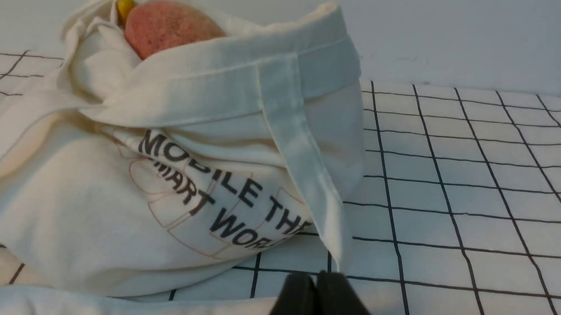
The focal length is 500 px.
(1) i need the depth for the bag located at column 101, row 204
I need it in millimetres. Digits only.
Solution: 234
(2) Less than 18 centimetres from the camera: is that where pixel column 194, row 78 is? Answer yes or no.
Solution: no
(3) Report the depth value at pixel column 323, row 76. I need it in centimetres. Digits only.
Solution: 25.0
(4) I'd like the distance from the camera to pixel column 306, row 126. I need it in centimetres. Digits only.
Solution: 24.4
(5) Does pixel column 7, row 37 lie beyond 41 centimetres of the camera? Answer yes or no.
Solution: yes
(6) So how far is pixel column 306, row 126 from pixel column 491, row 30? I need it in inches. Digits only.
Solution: 13.4
